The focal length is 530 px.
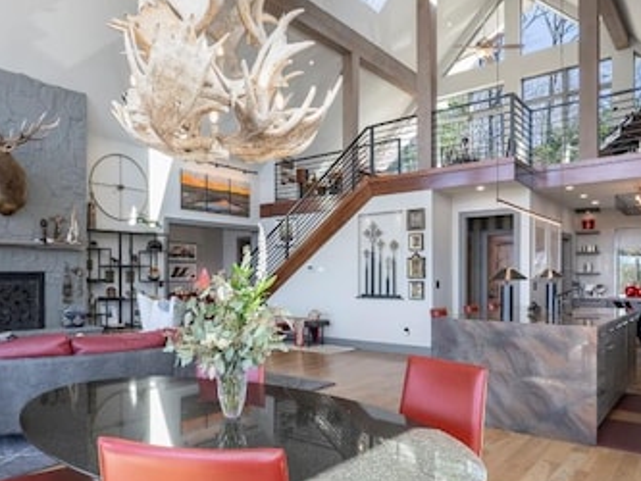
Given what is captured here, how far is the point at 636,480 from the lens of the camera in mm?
3424

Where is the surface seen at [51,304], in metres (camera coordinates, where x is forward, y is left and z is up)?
(7.70, 4.09, -0.99)

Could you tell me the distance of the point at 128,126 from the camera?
3.79 metres

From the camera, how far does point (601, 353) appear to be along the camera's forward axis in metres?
4.37

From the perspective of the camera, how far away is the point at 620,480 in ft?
11.2

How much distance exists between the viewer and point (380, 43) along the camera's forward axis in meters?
11.7

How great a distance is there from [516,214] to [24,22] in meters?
7.79

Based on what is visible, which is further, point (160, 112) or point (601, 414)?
point (601, 414)

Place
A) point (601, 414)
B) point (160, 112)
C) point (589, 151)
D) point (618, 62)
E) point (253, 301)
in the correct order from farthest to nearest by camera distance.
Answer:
1. point (618, 62)
2. point (589, 151)
3. point (601, 414)
4. point (160, 112)
5. point (253, 301)

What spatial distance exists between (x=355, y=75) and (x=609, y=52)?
5394 mm

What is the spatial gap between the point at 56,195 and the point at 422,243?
5.78 meters

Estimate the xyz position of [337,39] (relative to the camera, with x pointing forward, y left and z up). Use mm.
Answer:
(10352, -286, 3792)

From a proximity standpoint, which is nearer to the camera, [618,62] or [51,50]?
[51,50]

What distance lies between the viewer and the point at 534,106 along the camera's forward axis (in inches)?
492

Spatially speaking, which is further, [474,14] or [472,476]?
[474,14]

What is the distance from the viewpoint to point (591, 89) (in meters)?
7.79

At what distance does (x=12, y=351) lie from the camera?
362 cm

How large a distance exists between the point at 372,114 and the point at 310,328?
19.7 ft

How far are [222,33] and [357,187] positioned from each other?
18.6 ft

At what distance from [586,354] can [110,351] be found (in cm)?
374

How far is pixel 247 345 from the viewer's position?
1.87 m

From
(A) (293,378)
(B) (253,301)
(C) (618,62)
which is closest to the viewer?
(B) (253,301)

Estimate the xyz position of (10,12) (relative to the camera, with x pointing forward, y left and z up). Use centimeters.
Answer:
(676, 402, 292)
